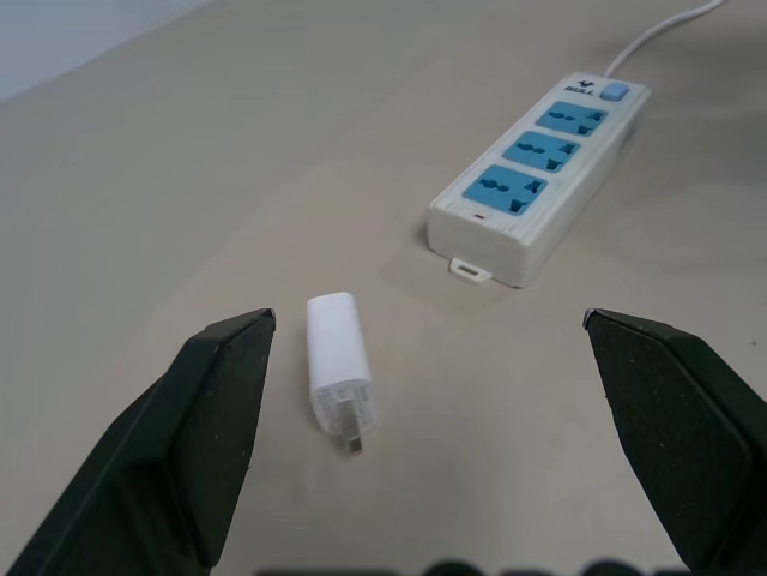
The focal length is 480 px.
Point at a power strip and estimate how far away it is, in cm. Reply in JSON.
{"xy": [499, 221], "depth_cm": 23.6}
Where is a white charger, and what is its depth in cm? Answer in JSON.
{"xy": [339, 369], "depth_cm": 19.1}
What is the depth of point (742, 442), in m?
0.06
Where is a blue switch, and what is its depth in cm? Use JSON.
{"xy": [614, 93], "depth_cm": 30.1}
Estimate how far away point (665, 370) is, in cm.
7.5
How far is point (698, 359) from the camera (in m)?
0.07
